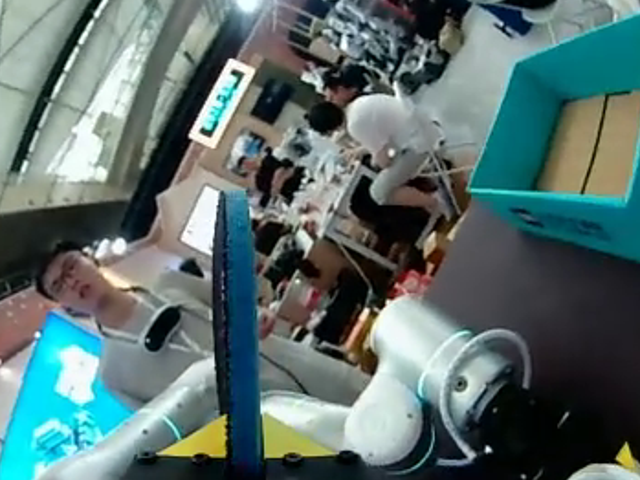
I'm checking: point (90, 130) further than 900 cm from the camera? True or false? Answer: False
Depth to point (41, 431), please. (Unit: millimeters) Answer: 1229 mm
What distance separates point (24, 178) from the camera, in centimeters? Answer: 440.3 cm
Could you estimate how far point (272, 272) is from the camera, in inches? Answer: 117.7 in
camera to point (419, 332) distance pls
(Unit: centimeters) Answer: 45.4 cm
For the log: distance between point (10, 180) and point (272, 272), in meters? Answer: 4.194 m
